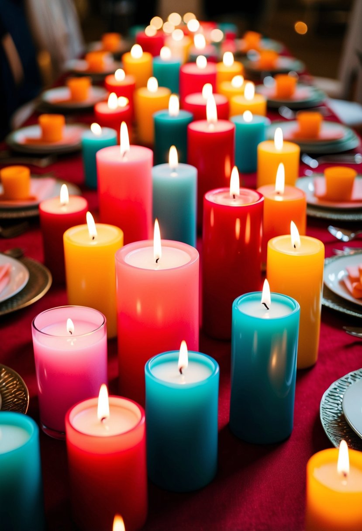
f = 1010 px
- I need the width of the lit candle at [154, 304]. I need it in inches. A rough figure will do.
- ~3 inches
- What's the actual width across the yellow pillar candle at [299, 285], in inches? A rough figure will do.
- ~2 inches
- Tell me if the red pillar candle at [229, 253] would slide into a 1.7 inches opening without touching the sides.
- no
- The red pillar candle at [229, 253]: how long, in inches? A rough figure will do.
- ~8 inches
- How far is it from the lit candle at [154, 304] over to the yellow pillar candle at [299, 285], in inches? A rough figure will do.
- ~7 inches
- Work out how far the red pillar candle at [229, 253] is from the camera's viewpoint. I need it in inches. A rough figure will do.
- ~44 inches
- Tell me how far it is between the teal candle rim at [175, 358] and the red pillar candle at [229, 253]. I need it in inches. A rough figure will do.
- ~9 inches
